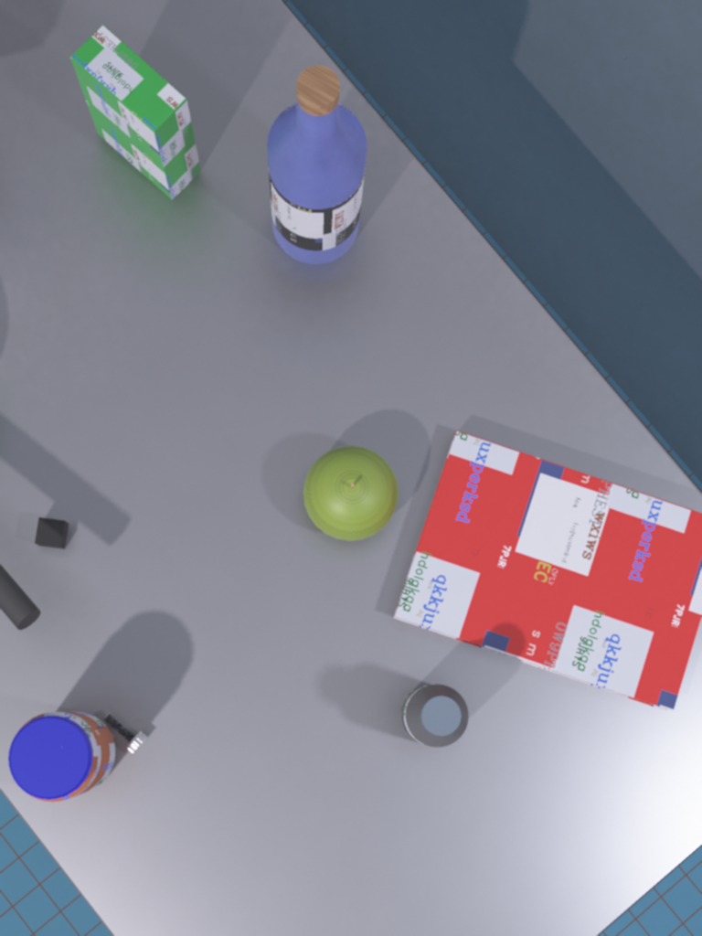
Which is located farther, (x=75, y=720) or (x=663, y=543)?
(x=663, y=543)

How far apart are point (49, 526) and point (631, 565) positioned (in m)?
0.49

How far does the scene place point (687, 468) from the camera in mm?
1995

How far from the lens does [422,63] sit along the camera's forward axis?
1.81 metres

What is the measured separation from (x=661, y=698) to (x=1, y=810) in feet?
3.15

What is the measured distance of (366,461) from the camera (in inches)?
49.54

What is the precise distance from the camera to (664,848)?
1282 mm

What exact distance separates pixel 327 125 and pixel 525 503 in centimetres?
37.7

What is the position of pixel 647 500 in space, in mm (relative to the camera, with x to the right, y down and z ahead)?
(250, 27, 1302)

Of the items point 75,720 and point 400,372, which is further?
point 400,372

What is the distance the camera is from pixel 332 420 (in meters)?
1.33

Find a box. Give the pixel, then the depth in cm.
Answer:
(137, 111), 119.5 cm

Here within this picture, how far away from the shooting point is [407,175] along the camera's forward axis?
1.36m

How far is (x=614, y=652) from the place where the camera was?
4.203ft

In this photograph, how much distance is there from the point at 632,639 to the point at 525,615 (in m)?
0.09

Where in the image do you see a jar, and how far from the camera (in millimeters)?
(61, 755), 1150 millimeters

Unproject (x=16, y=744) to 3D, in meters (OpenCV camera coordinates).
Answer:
(-0.249, 0.206, 1.151)

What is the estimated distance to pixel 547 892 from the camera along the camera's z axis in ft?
4.18

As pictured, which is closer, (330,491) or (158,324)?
(330,491)
